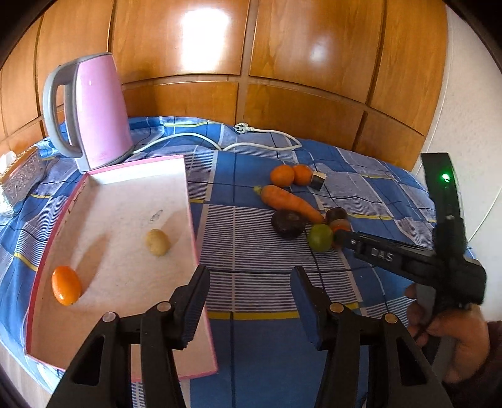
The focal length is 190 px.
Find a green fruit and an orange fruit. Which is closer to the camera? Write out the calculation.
Green fruit: at (319, 238), depth ≈ 20.6 cm
Orange fruit: at (283, 174), depth ≈ 30.0 cm
Compare the depths: 20.6 < 30.0
Closer to the camera: green fruit
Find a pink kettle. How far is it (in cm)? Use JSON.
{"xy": [100, 141], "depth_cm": 25.5}
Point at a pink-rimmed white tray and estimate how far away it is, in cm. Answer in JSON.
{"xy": [105, 220], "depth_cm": 20.4}
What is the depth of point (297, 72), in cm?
38.3
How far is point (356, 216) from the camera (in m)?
0.285
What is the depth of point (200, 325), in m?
0.136
